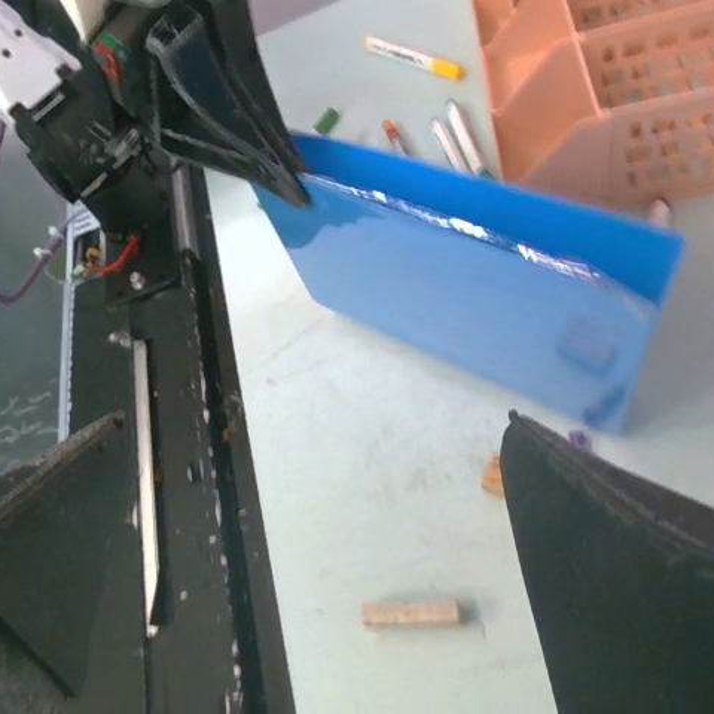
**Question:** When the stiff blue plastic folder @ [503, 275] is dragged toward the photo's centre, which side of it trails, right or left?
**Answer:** right

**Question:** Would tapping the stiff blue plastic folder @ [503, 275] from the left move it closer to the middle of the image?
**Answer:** no

